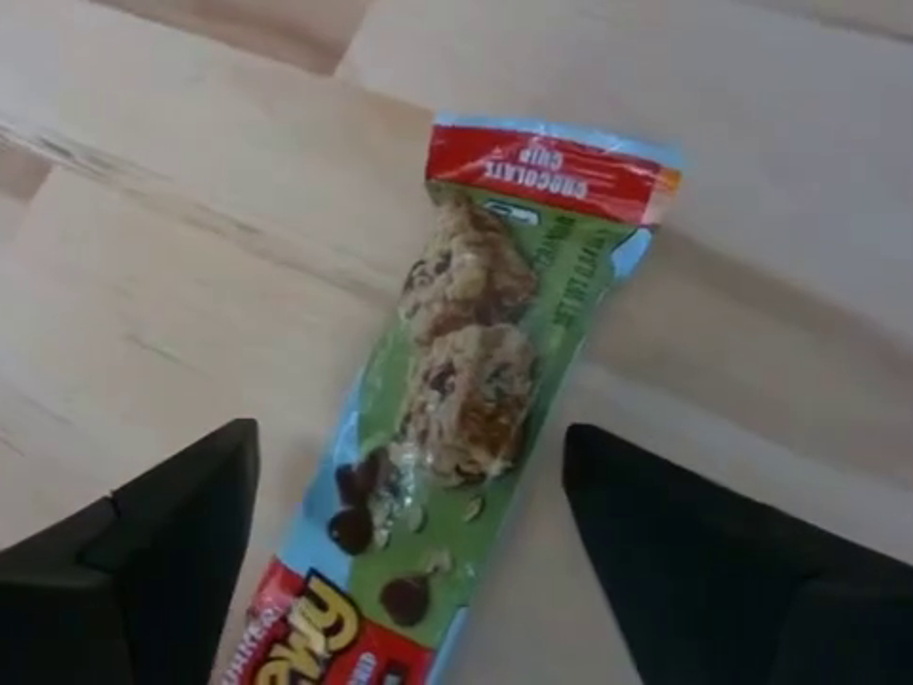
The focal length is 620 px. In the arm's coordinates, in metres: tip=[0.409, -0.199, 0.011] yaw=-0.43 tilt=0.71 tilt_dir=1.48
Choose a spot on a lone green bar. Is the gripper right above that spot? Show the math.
Lone green bar: at (468, 411)
Where the gripper would land: (424, 455)
Error right in the image ~ 0.010 m
Error up in the image ~ 0.005 m
Image right, in the arm's axes = (cos(yaw), sin(yaw)) = (cos(-0.43), sin(-0.43)) = (0.909, -0.417)
Image up, in the arm's axes = (-sin(yaw), cos(yaw)) = (0.417, 0.909)
Move = error right * image right + error up * image up = 0.010 * (0.909, -0.417) + 0.005 * (0.417, 0.909) = (0.011, 0.000) m
Goal = tip + move = (0.409, -0.199) + (0.011, 0.000) = (0.420, -0.199) m
Length of the move = sqrt(0.011**2 + 0.000**2) = 0.011 m
Lined up (within 0.02 m)? 0.011 < 0.02, so yes
